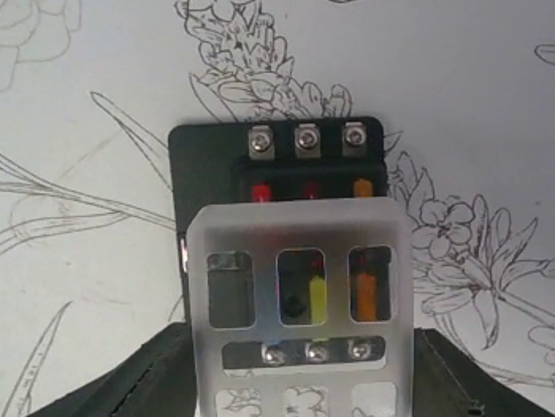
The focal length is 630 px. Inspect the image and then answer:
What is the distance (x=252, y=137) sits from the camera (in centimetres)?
20.3

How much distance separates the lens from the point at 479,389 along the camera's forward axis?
99 millimetres

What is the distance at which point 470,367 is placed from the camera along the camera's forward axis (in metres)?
0.109

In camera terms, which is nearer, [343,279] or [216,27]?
[343,279]

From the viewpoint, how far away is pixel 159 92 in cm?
20.9

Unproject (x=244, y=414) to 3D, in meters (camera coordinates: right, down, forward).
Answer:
(-0.008, 0.048, 0.143)

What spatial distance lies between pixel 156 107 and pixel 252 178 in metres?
0.040

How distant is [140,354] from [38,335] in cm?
12.1

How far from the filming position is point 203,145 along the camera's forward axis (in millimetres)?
207

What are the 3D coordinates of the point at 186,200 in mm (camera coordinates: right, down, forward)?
(-30, -2, 210)

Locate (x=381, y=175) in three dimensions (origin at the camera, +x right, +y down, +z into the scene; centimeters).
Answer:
(3.3, -1.0, 19.7)

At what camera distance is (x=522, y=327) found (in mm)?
220

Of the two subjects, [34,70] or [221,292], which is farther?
[34,70]

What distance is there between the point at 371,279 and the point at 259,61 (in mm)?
96

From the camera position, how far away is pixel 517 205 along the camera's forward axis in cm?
21.3

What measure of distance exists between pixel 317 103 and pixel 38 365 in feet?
0.443

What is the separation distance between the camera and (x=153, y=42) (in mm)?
206

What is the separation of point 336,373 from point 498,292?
4.03 inches

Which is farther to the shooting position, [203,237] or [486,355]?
[486,355]

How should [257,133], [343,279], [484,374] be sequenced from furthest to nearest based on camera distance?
[257,133], [343,279], [484,374]

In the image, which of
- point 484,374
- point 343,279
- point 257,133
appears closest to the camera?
point 484,374

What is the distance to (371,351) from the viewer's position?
14.1cm

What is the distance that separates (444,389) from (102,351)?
0.150 meters
